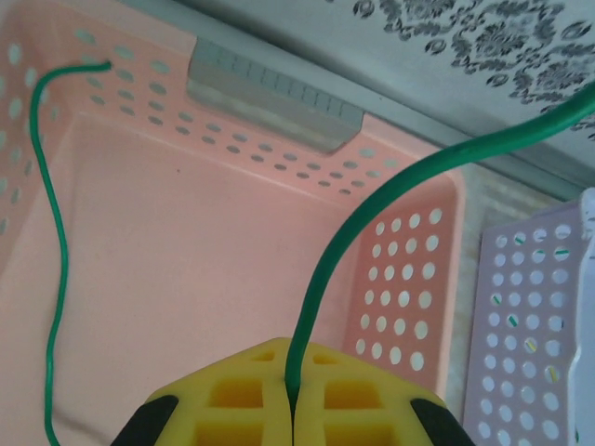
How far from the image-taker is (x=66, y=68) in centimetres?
16.0

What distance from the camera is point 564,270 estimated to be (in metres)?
0.221

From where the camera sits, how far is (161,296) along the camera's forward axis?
200mm

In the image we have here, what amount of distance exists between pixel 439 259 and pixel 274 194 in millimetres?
104

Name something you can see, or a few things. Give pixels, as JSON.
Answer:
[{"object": "green cable", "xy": [321, 279]}]

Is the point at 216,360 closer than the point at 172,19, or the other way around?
the point at 216,360

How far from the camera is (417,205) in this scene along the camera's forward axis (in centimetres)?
20.8

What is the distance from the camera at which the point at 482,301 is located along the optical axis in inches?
10.82

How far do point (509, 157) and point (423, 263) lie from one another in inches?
8.24

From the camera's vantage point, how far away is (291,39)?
0.896 feet

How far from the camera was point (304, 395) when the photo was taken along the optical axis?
0.215 feet

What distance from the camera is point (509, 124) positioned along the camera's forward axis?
1.048 feet

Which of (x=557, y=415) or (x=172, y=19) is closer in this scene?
(x=557, y=415)

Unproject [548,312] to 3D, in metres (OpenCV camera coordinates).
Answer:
(0.158, 0.053, 0.222)

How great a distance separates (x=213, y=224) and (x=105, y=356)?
3.50 inches

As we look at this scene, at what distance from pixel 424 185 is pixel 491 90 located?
0.496 feet

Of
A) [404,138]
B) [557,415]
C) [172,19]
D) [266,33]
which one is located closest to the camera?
[404,138]

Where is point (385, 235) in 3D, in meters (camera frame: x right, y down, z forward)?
(0.059, 0.006, 0.229)
